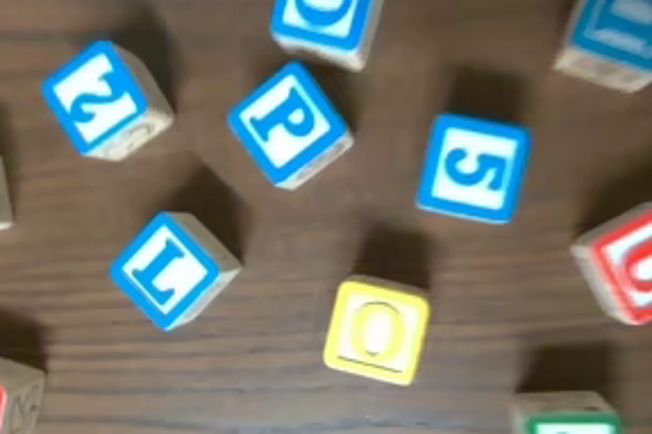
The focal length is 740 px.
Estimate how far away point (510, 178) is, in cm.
23.3
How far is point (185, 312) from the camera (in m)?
0.255
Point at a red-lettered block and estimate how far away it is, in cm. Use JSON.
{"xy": [646, 266], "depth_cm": 22.9}
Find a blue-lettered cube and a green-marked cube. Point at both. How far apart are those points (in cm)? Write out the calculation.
Blue-lettered cube: at (294, 132), depth ~ 24.2 cm
Green-marked cube: at (566, 421), depth ~ 23.8 cm
Gap across the image ~ 12.9 cm
Depth gap = 24.2 - 23.8 = 0.4 cm
Distance = sqrt(gap across the image**2 + depth gap**2) = sqrt(12.9**2 + 0.4**2) = 12.9 cm
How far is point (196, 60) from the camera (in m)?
0.276
